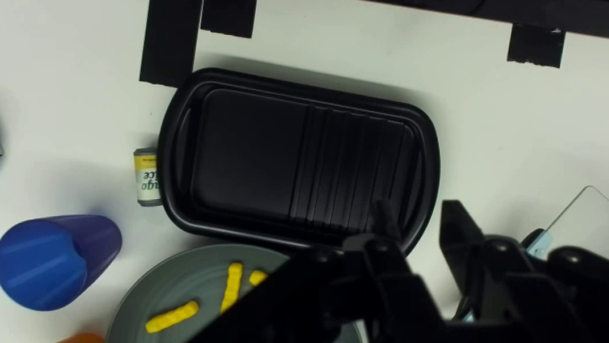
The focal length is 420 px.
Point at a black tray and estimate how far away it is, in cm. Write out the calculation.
Position in the image: (285, 152)
Opposite edges: (159, 142), (436, 192)
Size in pixels = sqrt((436 - 159)^2 + (192 - 142)^2) = 281 px
Physical size ≈ 26.1 cm
Depth = focal length * physical size / size in pixels = 420 * 26.1 / 281 = 39.0 cm
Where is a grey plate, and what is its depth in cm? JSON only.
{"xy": [187, 279], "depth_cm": 41.8}
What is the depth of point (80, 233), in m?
0.360
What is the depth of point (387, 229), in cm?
14.0
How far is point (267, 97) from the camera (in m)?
0.402
